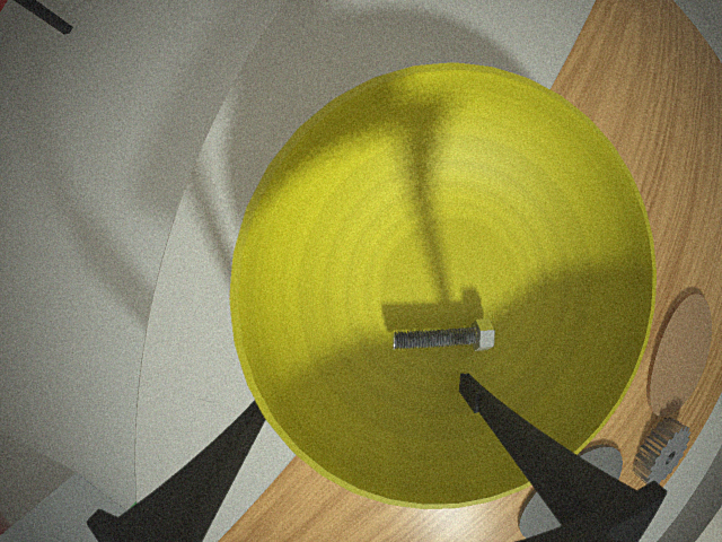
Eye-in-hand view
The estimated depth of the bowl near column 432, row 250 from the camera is 13.2 cm.
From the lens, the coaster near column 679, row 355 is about 13.6 cm away.
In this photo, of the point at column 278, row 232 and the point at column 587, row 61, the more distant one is the point at column 587, row 61.
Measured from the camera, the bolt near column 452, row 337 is 12.5 cm away.
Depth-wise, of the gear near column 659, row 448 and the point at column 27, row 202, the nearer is the gear near column 659, row 448.
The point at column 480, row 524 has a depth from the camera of 14.7 cm.
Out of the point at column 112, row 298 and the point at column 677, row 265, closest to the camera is the point at column 677, row 265.
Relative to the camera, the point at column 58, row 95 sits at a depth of 75.4 cm.
